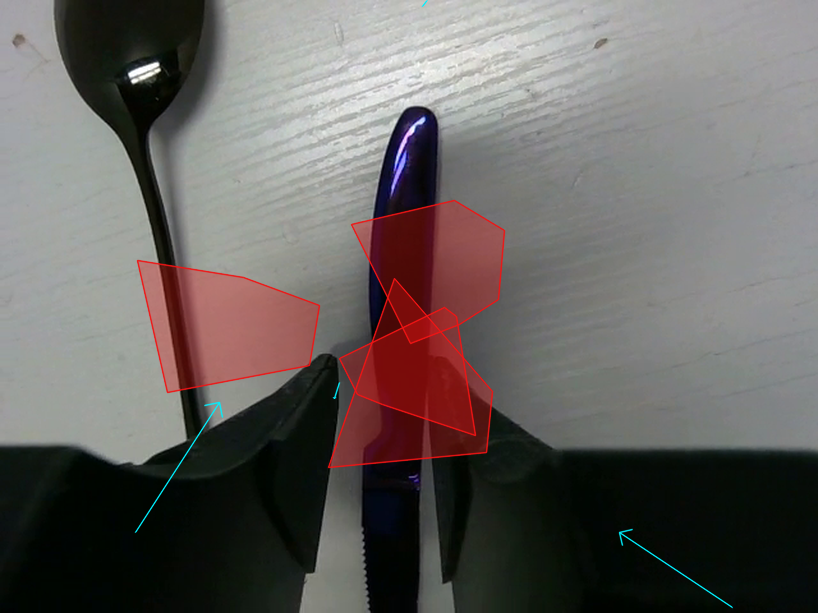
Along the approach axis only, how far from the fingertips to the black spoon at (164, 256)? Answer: 0.020 m
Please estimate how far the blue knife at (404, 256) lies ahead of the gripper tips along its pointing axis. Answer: 0.014 m
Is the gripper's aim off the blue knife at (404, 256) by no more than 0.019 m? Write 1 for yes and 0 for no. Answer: 0
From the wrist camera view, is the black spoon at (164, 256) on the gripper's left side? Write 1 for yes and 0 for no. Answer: 1
